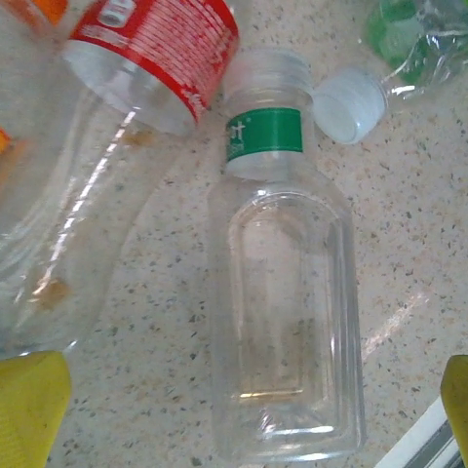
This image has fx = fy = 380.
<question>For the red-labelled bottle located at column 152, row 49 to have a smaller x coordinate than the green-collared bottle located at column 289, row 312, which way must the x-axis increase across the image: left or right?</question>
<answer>right</answer>
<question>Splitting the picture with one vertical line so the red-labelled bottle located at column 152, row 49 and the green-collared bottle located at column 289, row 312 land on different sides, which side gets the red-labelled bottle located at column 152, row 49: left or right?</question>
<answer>left</answer>
